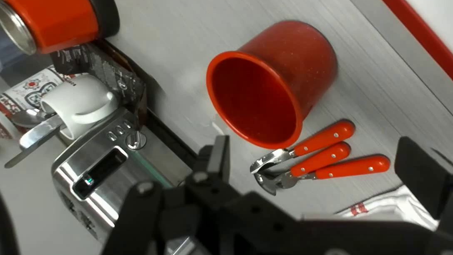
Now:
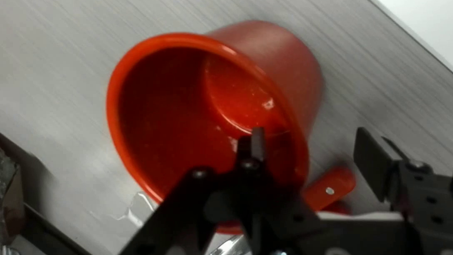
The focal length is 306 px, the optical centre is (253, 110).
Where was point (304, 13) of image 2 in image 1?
[330, 23]
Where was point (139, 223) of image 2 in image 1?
[220, 131]
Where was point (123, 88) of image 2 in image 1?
[215, 72]
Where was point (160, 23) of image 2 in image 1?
[238, 11]
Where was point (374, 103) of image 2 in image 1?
[370, 86]
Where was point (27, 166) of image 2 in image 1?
[148, 84]
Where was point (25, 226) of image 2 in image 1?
[146, 120]
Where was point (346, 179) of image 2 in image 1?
[348, 130]
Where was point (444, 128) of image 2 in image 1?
[412, 110]
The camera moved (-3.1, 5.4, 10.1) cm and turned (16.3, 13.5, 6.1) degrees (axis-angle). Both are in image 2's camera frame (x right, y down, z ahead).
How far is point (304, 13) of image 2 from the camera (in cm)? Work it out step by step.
In image 1: (330, 23)
Lens distortion: small
Without the rotation = (330, 23) rotated by (-16.3, -13.5, -6.1) degrees = (250, 110)
Disparity in y = 110 - 13 = 97 px
Pixels from centre = 110 - 110 = 0 px
Depth = (focal length * move down - pixels from centre * move ahead) / disparity = (306 * 5.4 - 0 * 10.1) / 97 = (1652.4 - 0) / 97 = 1652.4 / 97 = 17.0 cm
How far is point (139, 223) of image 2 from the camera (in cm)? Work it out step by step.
In image 1: (220, 131)
Lens distortion: small
Without the rotation = (220, 131) rotated by (-16.3, -13.5, -6.1) degrees = (146, 235)
Disparity in y = 235 - 223 = 12 px
Pixels from centre = 235 - 110 = 125 px
Depth = (focal length * move down - pixels from centre * move ahead) / disparity = (306 * 5.4 - 125 * 10.1) / 12 = (1652.4 - 1262.5) / 12 = 389.9 / 12 = 32.5 cm
